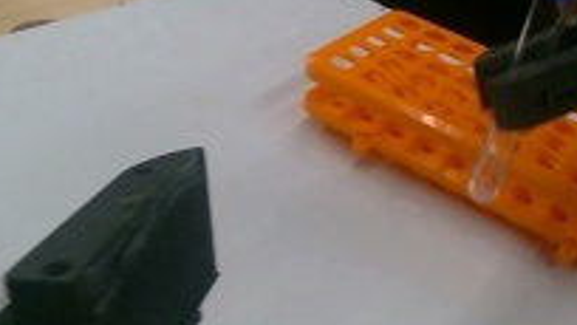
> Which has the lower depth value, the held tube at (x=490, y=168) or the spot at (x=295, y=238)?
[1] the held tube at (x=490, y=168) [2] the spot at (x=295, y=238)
[1] the held tube at (x=490, y=168)
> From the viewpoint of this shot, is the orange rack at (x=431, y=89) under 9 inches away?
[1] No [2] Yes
[1] No
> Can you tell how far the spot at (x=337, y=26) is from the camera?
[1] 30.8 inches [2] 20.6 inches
[2] 20.6 inches
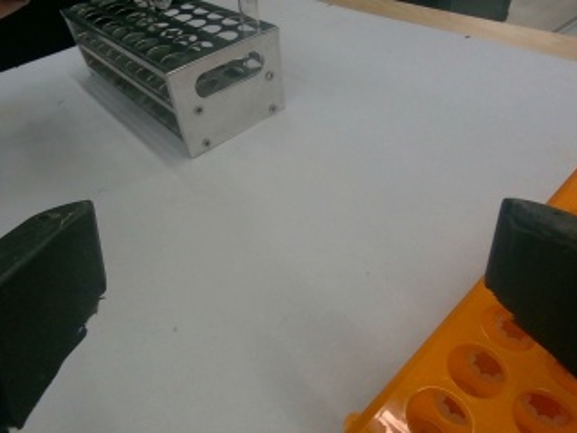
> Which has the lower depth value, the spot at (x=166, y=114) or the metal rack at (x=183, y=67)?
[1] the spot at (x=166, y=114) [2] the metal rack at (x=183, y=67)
[2] the metal rack at (x=183, y=67)
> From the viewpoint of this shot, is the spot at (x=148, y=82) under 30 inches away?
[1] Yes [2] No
[1] Yes
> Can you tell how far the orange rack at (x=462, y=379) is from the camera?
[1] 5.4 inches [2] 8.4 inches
[1] 5.4 inches
